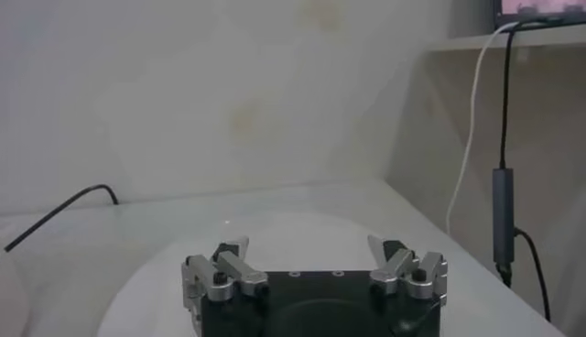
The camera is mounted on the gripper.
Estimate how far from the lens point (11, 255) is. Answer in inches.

About 17.1 inches.

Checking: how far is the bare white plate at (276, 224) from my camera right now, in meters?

About 0.446 meters.

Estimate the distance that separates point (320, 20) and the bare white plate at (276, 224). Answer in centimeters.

About 36.4 centimeters.

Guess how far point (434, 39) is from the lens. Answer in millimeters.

About 576 millimeters.

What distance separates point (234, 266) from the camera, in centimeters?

About 16.0 centimeters.

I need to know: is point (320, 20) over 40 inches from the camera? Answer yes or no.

No.

